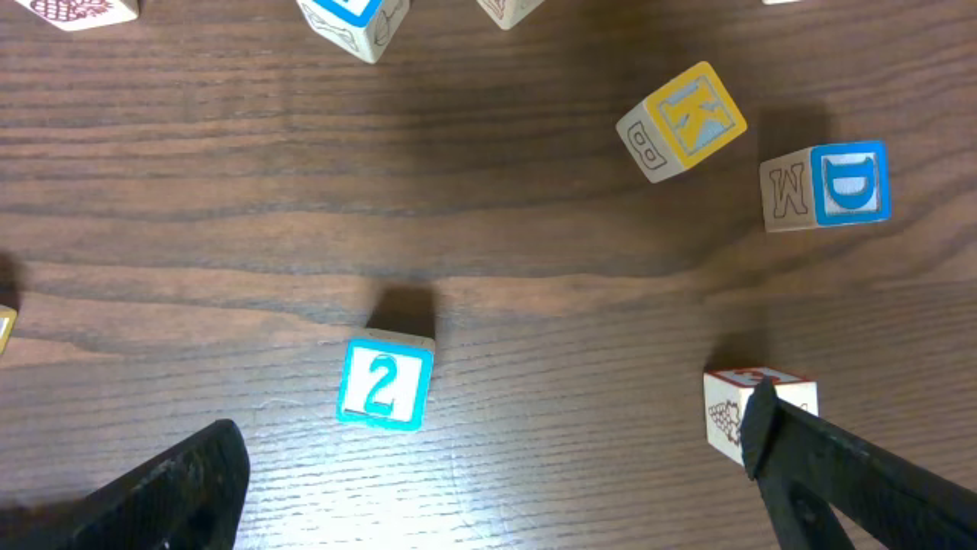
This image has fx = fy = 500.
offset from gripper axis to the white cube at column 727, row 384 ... right: 94 millimetres / down: 47 millimetres
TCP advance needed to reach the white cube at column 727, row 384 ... 85 millimetres
